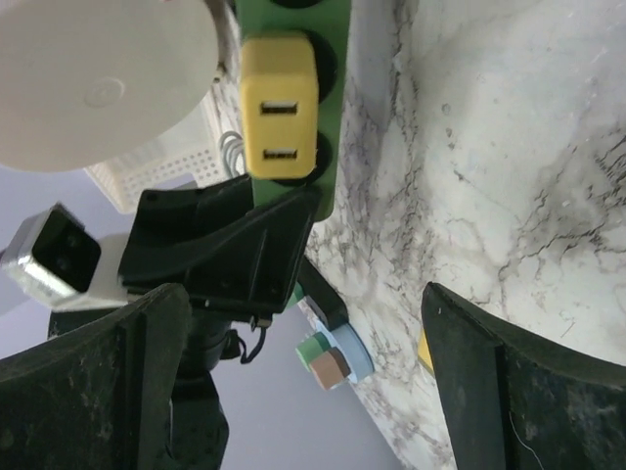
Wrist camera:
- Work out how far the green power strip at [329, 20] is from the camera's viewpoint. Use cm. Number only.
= 16.9
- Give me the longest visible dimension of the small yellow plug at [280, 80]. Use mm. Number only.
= 52
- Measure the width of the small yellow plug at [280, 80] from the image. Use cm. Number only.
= 2.6
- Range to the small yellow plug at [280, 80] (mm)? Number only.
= 136
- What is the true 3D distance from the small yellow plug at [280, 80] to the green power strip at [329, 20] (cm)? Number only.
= 5.2
